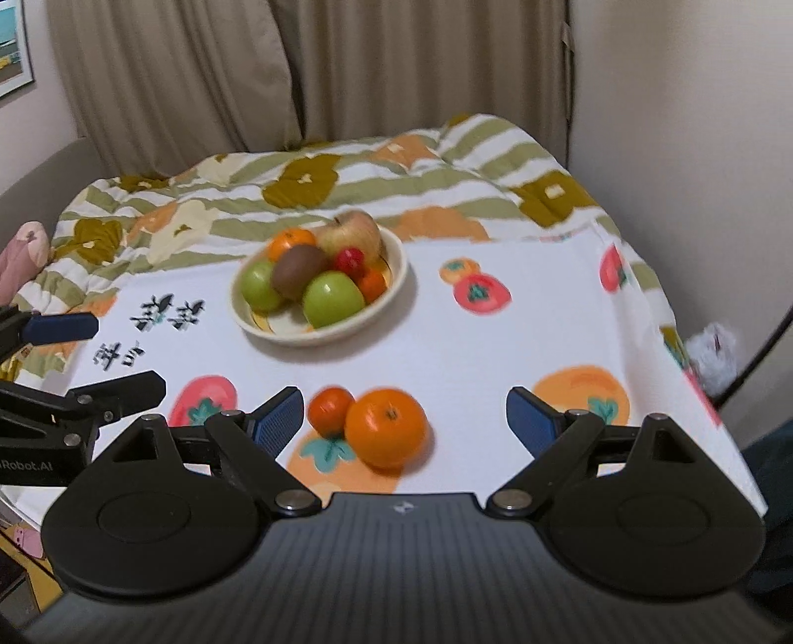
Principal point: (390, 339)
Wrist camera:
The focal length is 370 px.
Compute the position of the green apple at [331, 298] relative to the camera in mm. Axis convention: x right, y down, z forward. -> (-62, -5, 325)
